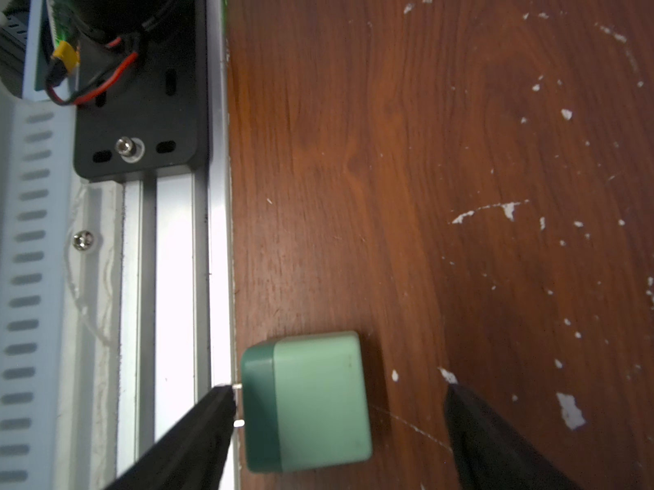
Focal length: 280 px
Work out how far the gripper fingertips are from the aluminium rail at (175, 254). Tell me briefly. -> Distance is 107 mm.
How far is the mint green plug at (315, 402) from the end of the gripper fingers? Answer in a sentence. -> The fingertips are 9 mm from the mint green plug at (315, 402).
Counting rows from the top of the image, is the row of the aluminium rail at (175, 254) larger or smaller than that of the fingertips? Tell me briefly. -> The row number is smaller for the aluminium rail at (175, 254).
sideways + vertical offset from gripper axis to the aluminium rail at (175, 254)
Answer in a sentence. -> Move the gripper 83 mm to the left and 20 mm up.
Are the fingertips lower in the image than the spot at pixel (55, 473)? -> No.
